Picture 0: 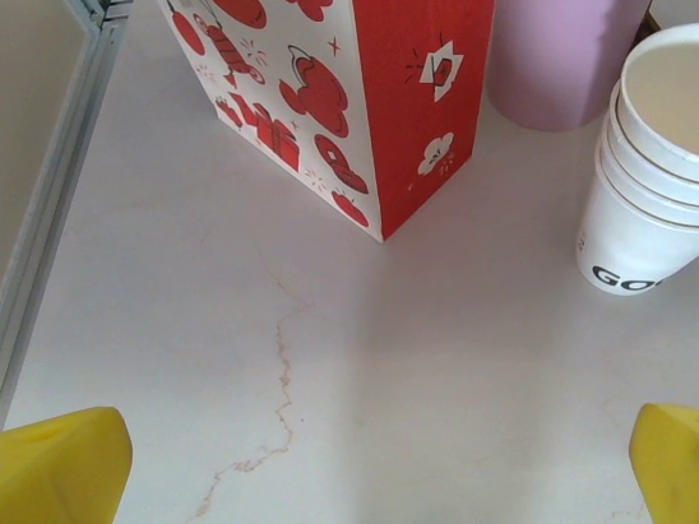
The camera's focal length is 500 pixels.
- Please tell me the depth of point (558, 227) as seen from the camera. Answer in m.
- Roughly 0.364m
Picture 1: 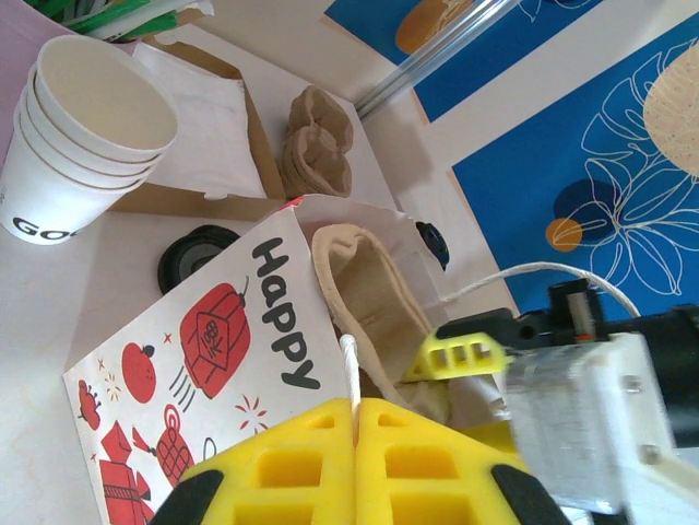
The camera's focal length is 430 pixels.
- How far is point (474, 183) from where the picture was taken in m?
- Roughly 0.875m
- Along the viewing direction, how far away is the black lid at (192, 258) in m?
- Roughly 0.431m
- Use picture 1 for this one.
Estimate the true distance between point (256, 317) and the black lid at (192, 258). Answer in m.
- Roughly 0.284m
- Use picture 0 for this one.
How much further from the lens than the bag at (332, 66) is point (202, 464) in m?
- Roughly 0.079m
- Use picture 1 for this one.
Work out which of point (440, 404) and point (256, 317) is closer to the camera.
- Point (256, 317)
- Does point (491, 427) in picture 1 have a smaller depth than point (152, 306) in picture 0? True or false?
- True
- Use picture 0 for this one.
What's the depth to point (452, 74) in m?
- Roughly 0.293m
